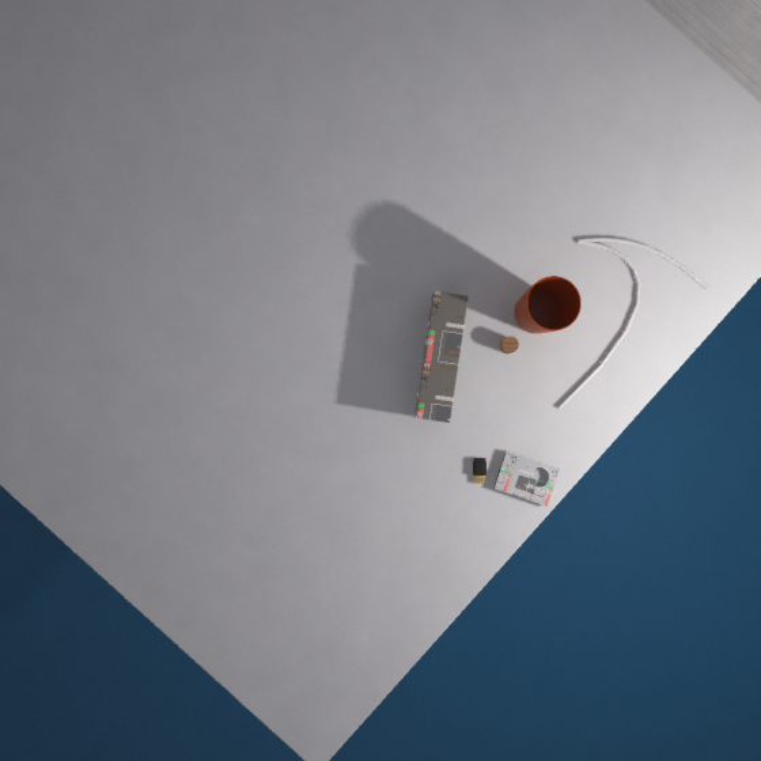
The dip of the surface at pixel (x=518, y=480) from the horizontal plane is 0 deg.
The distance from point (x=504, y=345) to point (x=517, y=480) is 19.6 centimeters.
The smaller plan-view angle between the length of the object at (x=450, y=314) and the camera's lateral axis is 82 deg.
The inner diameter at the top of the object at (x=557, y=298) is 6.9 centimeters.
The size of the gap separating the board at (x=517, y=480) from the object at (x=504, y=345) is 14.2 centimeters.
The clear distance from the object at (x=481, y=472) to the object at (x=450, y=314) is 6.7 centimeters.
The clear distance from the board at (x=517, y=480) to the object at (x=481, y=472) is 1.5 centimeters.
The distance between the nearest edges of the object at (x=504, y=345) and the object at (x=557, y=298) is 1.9 centimeters.
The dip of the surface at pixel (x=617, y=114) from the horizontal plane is 0 deg.
